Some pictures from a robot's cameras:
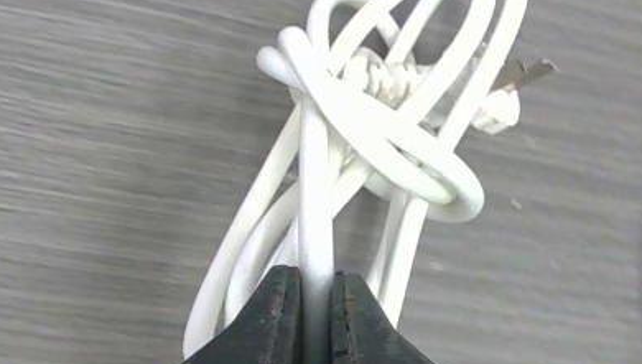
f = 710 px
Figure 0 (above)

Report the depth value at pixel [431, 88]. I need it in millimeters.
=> 192 mm or so.
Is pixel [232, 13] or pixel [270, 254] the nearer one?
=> Pixel [270, 254] sits closer.
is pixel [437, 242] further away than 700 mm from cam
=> no
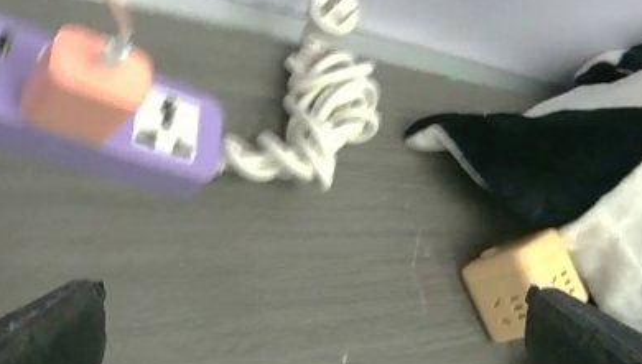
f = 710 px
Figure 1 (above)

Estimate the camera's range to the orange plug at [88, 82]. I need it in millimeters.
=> I'd say 288 mm.
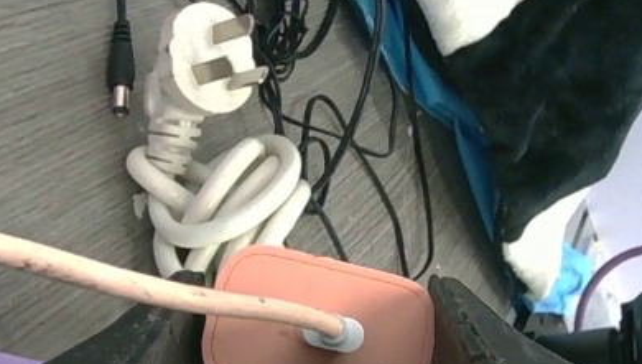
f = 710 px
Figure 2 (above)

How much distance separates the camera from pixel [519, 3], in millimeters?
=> Around 388 mm.
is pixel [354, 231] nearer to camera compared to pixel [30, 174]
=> no
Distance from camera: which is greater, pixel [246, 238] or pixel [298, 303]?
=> Farther: pixel [246, 238]
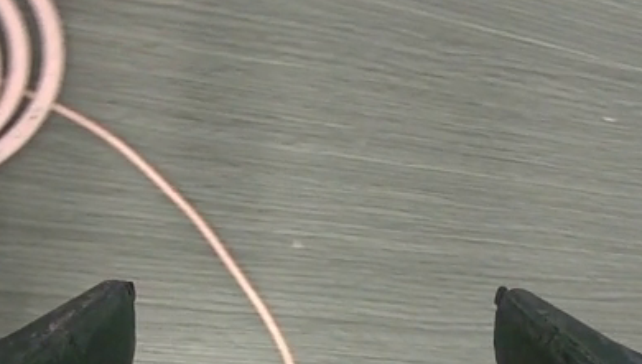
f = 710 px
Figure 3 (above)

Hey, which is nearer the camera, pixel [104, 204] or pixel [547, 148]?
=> Pixel [104, 204] sits closer.
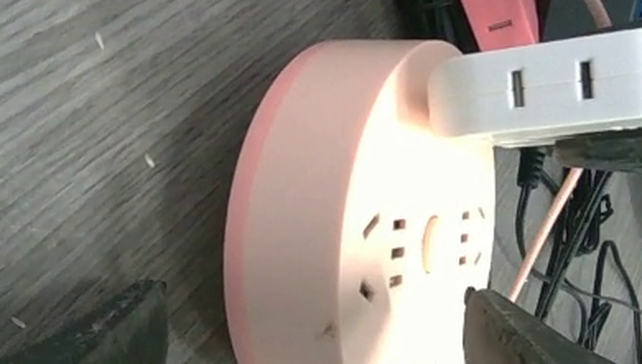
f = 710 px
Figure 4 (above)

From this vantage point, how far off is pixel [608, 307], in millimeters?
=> 357 mm or so.
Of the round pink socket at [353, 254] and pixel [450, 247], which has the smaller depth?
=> Closer: the round pink socket at [353, 254]
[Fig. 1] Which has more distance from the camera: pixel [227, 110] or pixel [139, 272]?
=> Farther: pixel [227, 110]
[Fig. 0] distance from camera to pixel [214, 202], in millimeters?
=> Around 260 mm.
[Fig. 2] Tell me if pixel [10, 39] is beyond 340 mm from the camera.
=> no
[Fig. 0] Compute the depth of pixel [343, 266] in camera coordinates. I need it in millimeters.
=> The depth is 262 mm.
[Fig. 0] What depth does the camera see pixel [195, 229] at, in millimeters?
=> Looks like 257 mm.
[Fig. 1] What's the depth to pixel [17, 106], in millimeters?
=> Estimated at 311 mm.
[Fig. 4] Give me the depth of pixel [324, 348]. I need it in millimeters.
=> I'd estimate 137 mm.
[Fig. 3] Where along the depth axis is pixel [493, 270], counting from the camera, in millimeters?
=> I'd estimate 334 mm.
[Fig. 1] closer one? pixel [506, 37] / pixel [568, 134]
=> Pixel [568, 134], I think.
